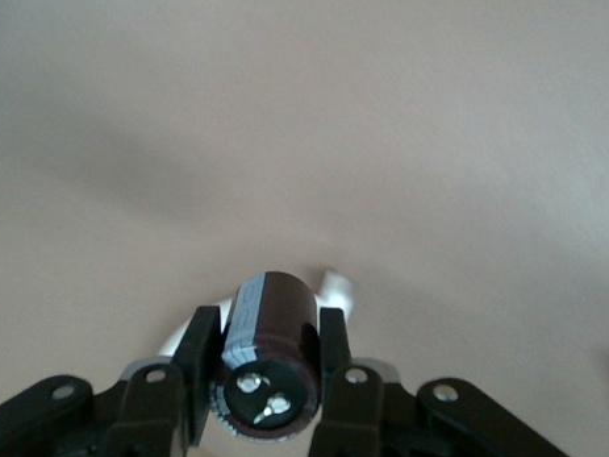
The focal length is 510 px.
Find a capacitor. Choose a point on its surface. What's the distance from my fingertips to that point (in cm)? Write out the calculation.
Where the fingertips would meet: at (268, 355), depth ≈ 16.4 cm
Capacitor: at (267, 341), depth ≈ 13.1 cm
Ahead = object depth - fingertip depth = 13.1 - 16.4 = -3.3 cm
Right of the fingertips ≈ 0.2 cm
Down from the fingertips ≈ -1.6 cm
Total distance = √(ahead² + right² + down²) = √((-3.3)² + 0.2² + (-1.6)²) = 3.7 cm
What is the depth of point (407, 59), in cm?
26.5
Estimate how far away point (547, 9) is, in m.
0.26
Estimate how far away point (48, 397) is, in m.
0.11
